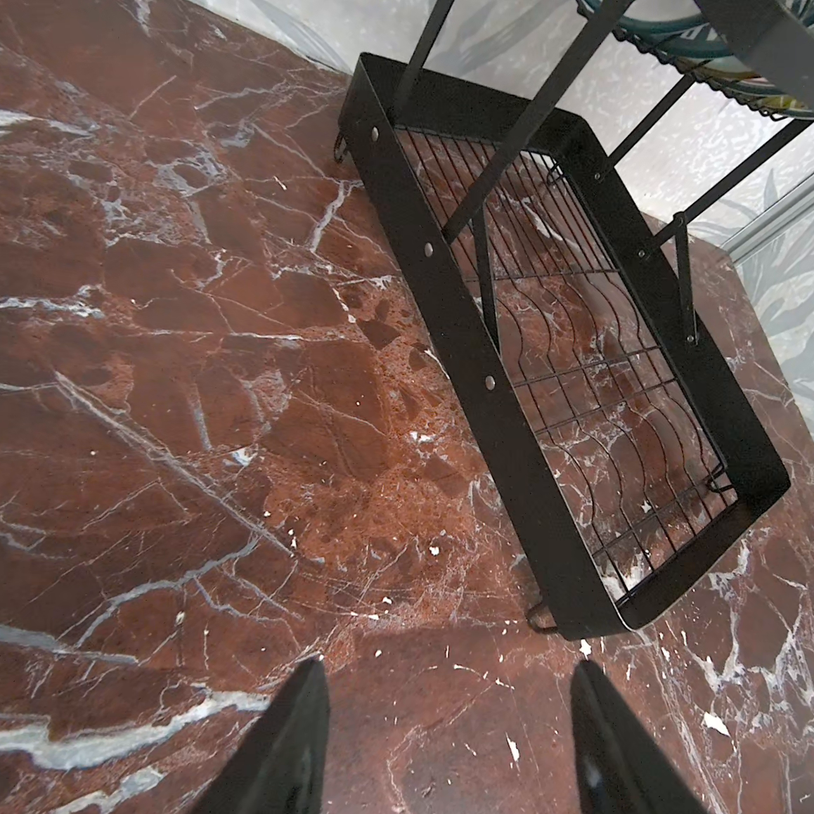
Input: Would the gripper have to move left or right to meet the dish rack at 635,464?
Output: right
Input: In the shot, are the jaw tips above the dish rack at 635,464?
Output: no
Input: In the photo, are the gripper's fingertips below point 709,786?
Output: no
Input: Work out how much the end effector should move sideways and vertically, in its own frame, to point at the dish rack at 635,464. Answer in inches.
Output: right: 6 inches, down: 6 inches
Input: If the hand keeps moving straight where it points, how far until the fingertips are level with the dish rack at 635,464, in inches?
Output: approx. 12 inches
